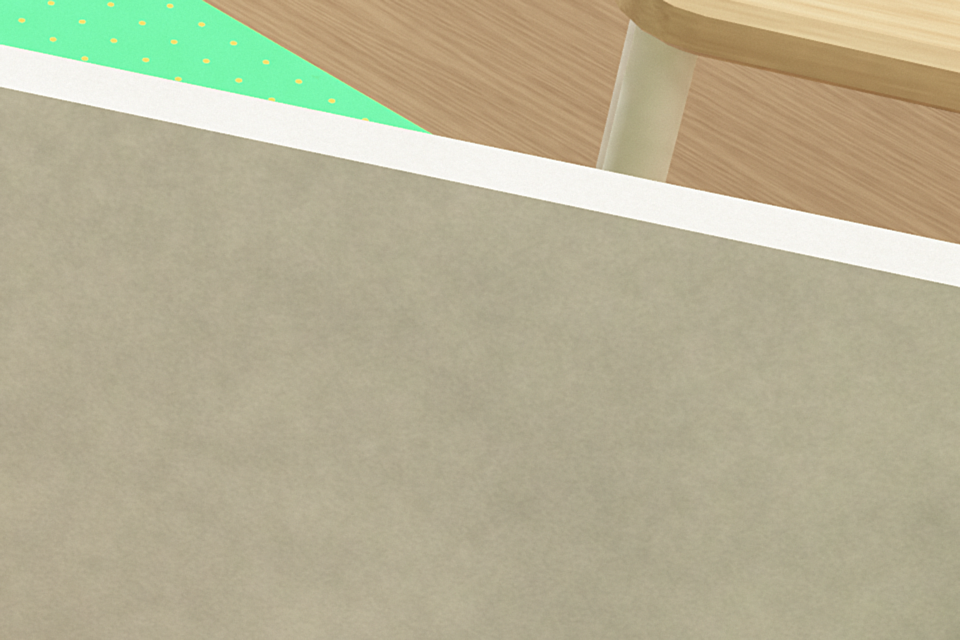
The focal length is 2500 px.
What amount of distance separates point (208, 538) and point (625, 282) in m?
0.075

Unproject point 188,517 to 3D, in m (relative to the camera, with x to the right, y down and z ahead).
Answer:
(-0.039, 0.026, 0.331)

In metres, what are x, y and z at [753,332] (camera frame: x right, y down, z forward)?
(0.032, 0.001, 0.295)

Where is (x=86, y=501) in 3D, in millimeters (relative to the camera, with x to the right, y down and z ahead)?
(-52, 24, 332)

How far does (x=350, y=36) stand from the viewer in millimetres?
1715

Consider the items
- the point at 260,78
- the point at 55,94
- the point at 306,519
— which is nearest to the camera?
the point at 55,94

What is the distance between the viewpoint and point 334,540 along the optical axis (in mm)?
330

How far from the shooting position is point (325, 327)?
0.305 m

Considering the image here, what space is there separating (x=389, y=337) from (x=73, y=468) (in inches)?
2.03

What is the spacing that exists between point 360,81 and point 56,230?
1.389 meters

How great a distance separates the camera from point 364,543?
329 mm

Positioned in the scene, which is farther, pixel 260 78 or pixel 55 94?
pixel 260 78

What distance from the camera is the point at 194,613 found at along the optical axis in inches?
13.54

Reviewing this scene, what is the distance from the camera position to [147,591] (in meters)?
0.342

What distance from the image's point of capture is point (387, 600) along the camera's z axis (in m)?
0.336

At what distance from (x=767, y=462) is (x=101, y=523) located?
9.0 centimetres

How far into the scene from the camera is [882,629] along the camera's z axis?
326mm

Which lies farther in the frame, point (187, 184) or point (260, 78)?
point (260, 78)

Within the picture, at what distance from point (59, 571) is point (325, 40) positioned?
1385 mm

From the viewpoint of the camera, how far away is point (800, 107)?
173.1 centimetres

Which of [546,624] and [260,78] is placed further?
[260,78]

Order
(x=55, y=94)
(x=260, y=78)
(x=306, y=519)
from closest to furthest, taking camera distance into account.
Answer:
(x=55, y=94), (x=306, y=519), (x=260, y=78)
